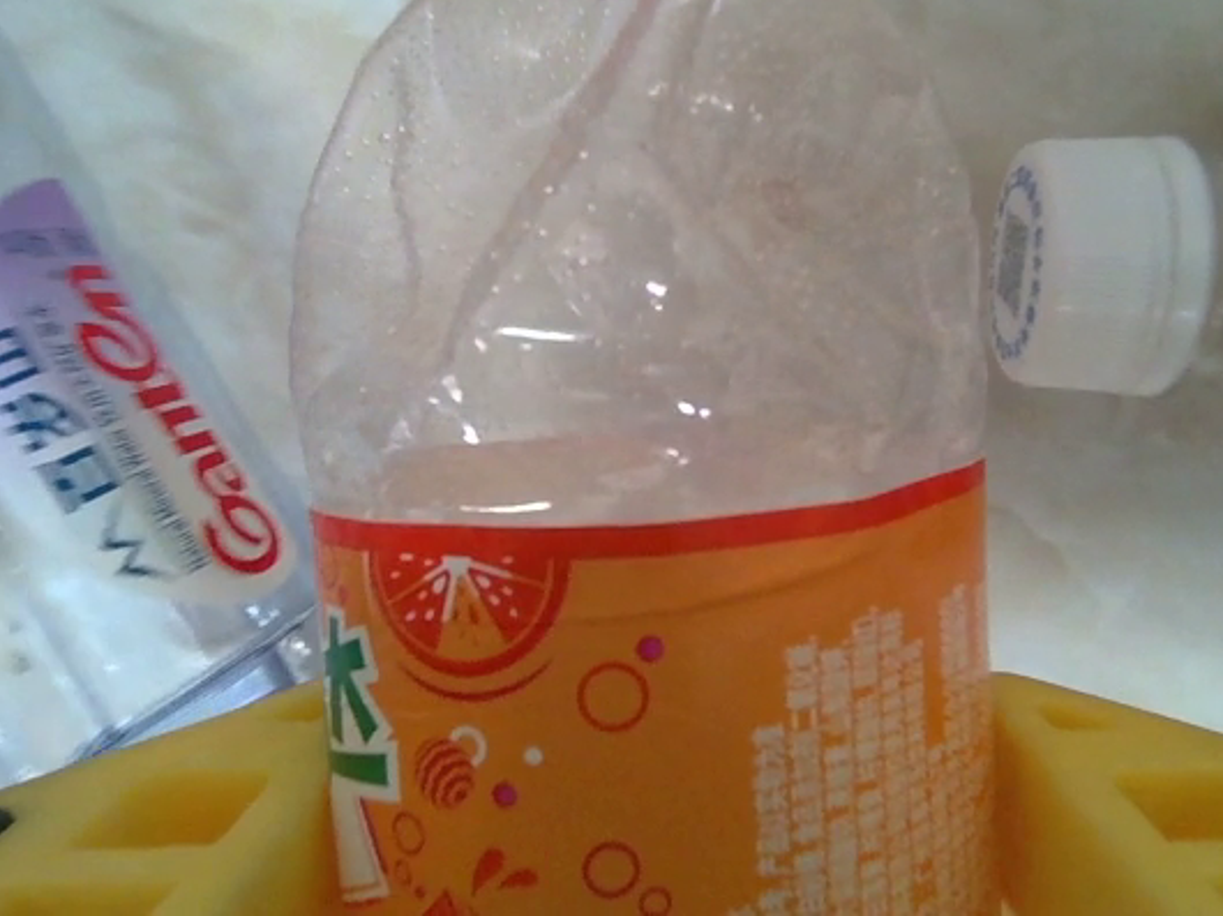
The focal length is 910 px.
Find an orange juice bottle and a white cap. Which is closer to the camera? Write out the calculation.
Orange juice bottle: pixel (638, 356), depth ≈ 6.3 cm
White cap: pixel (1104, 224), depth ≈ 9.7 cm
Comparison: 6.3 < 9.7
Closer to the camera: orange juice bottle
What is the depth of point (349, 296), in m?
0.07
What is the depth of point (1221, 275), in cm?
9.6
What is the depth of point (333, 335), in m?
0.07
